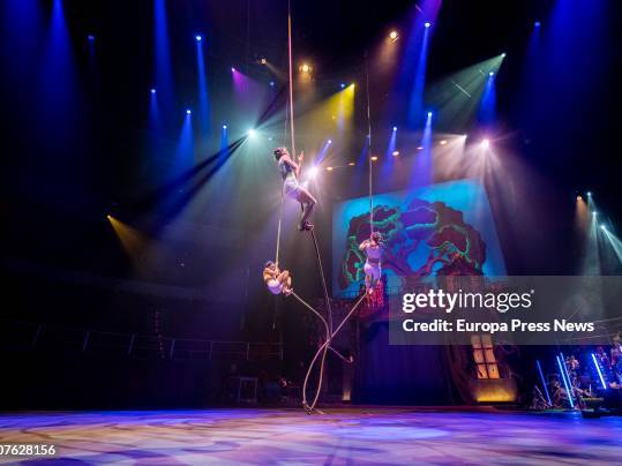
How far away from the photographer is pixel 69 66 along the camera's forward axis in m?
10.3

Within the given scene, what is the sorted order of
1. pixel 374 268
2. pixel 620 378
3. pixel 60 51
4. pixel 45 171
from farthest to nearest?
pixel 45 171 → pixel 60 51 → pixel 620 378 → pixel 374 268

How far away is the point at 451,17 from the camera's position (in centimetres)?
917

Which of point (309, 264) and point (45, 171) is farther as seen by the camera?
point (309, 264)

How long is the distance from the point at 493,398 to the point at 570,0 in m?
10.9

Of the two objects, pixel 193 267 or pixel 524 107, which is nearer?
pixel 524 107

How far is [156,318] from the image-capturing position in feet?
50.4

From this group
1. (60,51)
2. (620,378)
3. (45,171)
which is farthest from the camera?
(45,171)

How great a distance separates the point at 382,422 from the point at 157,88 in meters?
10.8

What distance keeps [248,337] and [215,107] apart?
365 inches

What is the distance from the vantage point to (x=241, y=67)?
11.1 m

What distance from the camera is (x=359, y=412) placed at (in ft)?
32.6

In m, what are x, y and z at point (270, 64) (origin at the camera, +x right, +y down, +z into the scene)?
(-1.13, -4.78, 10.81)

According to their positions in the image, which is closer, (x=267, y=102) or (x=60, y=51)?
(x=60, y=51)

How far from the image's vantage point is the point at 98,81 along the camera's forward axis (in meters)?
10.8

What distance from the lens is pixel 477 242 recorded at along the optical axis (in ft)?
45.0

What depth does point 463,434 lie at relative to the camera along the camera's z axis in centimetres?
510

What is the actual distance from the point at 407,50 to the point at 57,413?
498 inches

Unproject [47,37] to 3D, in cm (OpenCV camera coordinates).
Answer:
(-645, -481, 960)

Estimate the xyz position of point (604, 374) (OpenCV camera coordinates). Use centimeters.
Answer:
(685, 330, 863)

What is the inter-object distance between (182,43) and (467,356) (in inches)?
487

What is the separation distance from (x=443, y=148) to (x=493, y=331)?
715 cm

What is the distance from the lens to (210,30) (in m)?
9.82
